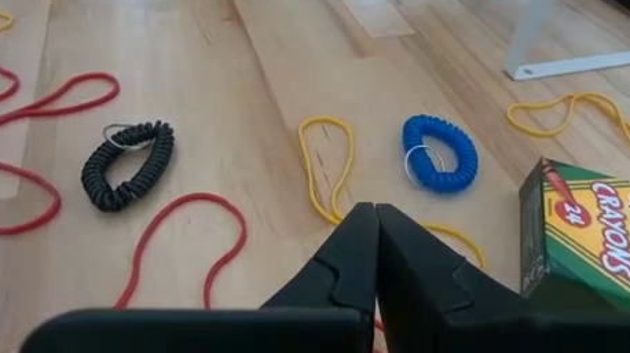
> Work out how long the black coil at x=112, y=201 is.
2.2 in
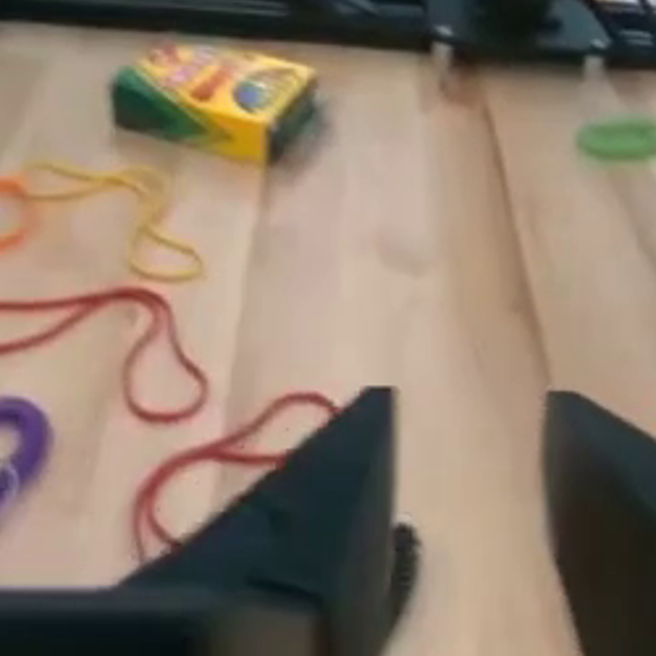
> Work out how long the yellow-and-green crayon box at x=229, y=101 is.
4.3 in
